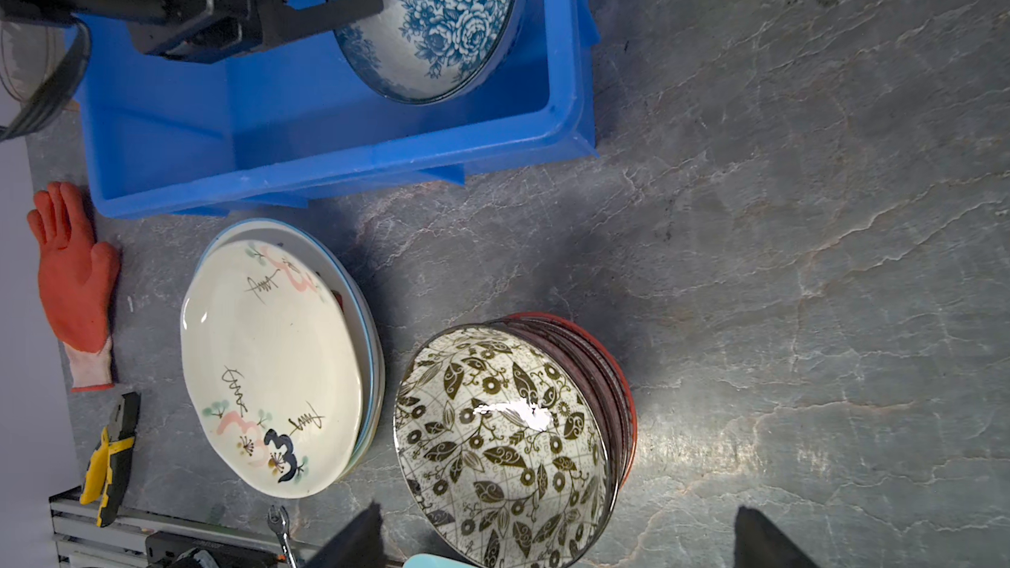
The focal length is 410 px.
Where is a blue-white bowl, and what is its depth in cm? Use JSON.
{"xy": [424, 52], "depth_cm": 24.9}
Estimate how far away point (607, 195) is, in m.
0.269
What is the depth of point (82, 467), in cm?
51.6
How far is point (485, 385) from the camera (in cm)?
23.9
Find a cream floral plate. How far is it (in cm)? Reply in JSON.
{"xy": [267, 349], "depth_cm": 34.4}
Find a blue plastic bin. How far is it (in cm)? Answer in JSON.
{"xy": [267, 127], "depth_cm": 35.5}
